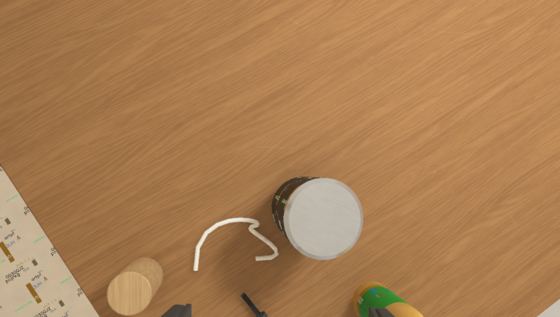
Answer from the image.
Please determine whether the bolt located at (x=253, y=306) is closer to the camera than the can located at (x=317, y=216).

No

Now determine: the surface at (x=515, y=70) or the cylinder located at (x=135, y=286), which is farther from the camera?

The surface at (x=515, y=70) is further away.

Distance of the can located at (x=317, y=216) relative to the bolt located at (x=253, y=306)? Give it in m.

About 0.160 metres apart.

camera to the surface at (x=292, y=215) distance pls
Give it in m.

Approximately 0.331 metres.

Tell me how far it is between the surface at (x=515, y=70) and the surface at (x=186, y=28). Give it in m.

Around 0.420 metres.

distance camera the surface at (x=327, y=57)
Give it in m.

Roughly 0.454 metres from the viewpoint.

